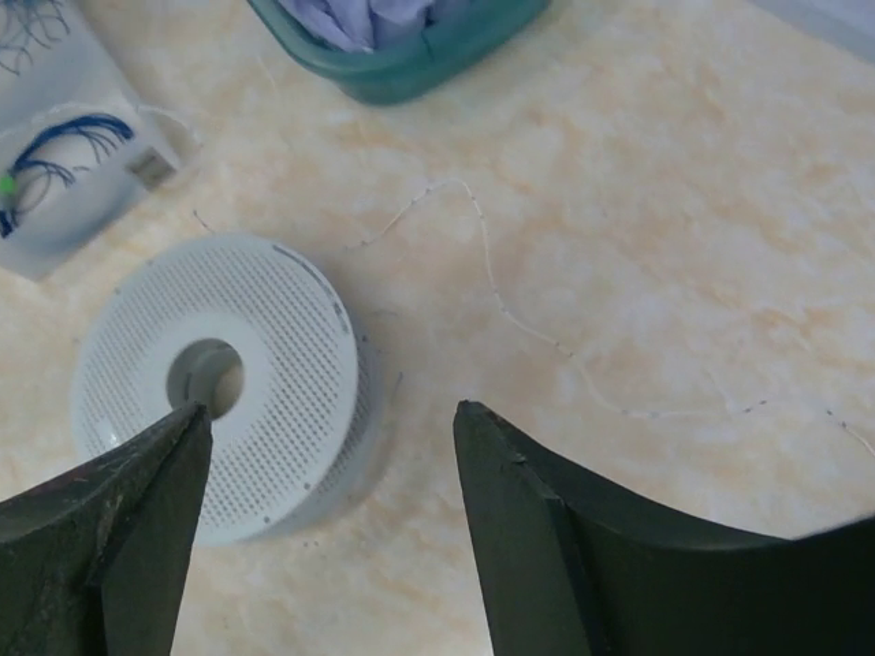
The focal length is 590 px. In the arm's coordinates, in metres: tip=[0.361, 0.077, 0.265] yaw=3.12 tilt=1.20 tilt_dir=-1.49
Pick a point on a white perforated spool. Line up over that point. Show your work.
White perforated spool: at (229, 290)
Where the gripper would land: (435, 482)
Offset right in the picture ~ -0.122 m
Offset up in the picture ~ 0.118 m
Picture right, in the arm's axes = (cos(yaw), sin(yaw)) = (cos(3.12), sin(3.12)) = (-1.000, 0.022)
Picture up, in the arm's axes = (-sin(yaw), cos(yaw)) = (-0.022, -1.000)
Move = offset right * picture right + offset up * picture up = -0.122 * (-1.000, 0.022) + 0.118 * (-0.022, -1.000) = (0.119, -0.121) m
New position = tip + move = (0.361, 0.077) + (0.119, -0.121) = (0.480, -0.044) m
Distance to move = sqrt(0.119**2 + (-0.121)**2) = 0.170 m
Lined up already (within 0.02 m)? 0.170 >= 0.02, so no
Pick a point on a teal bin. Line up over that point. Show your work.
Teal bin: at (386, 75)
Where the gripper would land: (435, 482)
Offset right in the picture ~ -0.015 m
Offset up in the picture ~ 0.255 m
Picture right, in the arm's axes = (cos(yaw), sin(yaw)) = (cos(3.12), sin(3.12)) = (-1.000, 0.022)
Picture up, in the arm's axes = (-sin(yaw), cos(yaw)) = (-0.022, -1.000)
Move = offset right * picture right + offset up * picture up = -0.015 * (-1.000, 0.022) + 0.255 * (-0.022, -1.000) = (0.009, -0.255) m
New position = tip + move = (0.361, 0.077) + (0.009, -0.255) = (0.370, -0.178) m
Distance to move = sqrt(0.009**2 + (-0.255)**2) = 0.255 m
Lined up already (within 0.02 m)? 0.255 >= 0.02, so no
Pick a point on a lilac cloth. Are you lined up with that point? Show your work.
Lilac cloth: at (361, 26)
Where the gripper would land: (435, 482)
Offset right in the picture ~ -0.036 m
Offset up in the picture ~ 0.327 m
Picture right, in the arm's axes = (cos(yaw), sin(yaw)) = (cos(3.12), sin(3.12)) = (-1.000, 0.022)
Picture up, in the arm's axes = (-sin(yaw), cos(yaw)) = (-0.022, -1.000)
Move = offset right * picture right + offset up * picture up = -0.036 * (-1.000, 0.022) + 0.327 * (-0.022, -1.000) = (0.029, -0.328) m
New position = tip + move = (0.361, 0.077) + (0.029, -0.328) = (0.390, -0.251) m
Distance to move = sqrt(0.029**2 + (-0.328)**2) = 0.329 m
Lined up (within 0.02 m)? 0.329 >= 0.02, so no
